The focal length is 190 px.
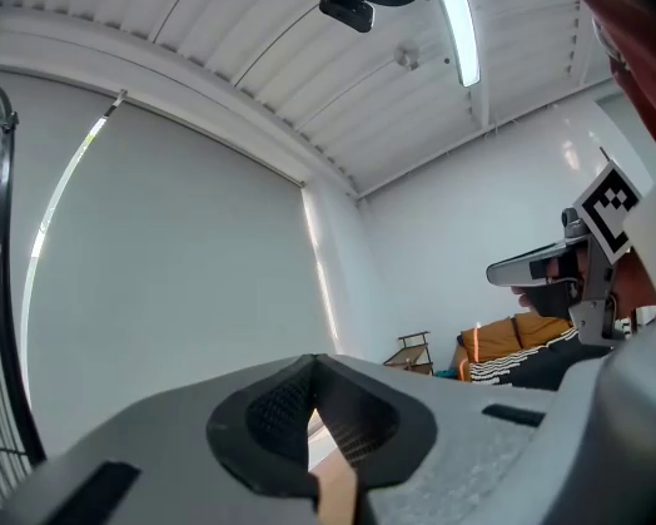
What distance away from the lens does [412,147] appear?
7.087ft

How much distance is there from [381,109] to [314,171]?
0.960 metres

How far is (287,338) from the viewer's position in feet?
3.674

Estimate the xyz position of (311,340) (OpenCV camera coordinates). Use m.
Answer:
(-0.115, 0.559, 1.291)

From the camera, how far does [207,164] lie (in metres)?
1.048

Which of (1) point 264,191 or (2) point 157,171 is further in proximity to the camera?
(1) point 264,191

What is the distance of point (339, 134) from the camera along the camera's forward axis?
1.837 meters

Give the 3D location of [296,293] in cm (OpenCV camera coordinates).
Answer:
(-23.0, 22.8, 134.0)

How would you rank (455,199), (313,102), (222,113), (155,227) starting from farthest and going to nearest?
(455,199) → (313,102) → (222,113) → (155,227)

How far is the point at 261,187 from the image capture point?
56.76 inches

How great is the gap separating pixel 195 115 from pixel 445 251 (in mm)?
2732

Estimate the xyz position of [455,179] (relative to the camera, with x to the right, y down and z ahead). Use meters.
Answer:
(1.629, -1.040, 2.076)

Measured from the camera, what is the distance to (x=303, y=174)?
1868 mm

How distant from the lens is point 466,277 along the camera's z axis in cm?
191.2

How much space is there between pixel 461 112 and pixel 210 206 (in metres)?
2.821

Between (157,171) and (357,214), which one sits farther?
(357,214)

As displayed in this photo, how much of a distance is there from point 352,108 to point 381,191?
4.254ft

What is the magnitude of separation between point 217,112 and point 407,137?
2078 millimetres

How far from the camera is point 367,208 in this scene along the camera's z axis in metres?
2.709

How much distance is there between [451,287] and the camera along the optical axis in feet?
6.521

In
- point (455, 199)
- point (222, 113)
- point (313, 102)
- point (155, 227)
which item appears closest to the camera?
point (155, 227)

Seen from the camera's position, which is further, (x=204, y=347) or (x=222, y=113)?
(x=222, y=113)

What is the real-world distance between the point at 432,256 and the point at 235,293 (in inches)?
84.83
